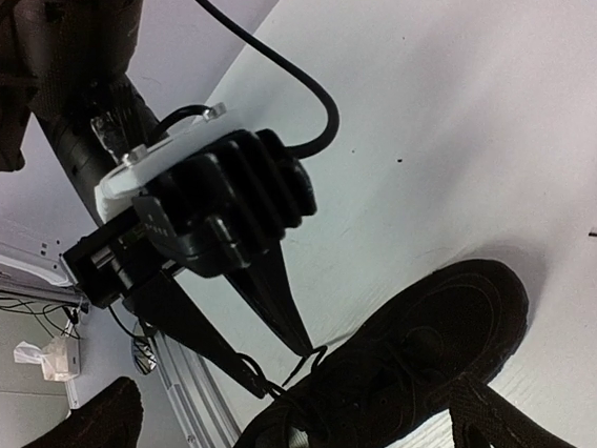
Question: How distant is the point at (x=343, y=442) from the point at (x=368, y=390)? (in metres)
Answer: approx. 0.040m

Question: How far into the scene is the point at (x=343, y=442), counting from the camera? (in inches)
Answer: approx. 8.3in

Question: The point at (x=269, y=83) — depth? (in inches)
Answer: approx. 19.8in

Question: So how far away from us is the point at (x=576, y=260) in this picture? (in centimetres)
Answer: approx. 22.1cm

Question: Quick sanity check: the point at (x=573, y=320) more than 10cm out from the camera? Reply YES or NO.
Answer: YES

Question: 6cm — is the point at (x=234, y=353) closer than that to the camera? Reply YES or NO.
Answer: NO

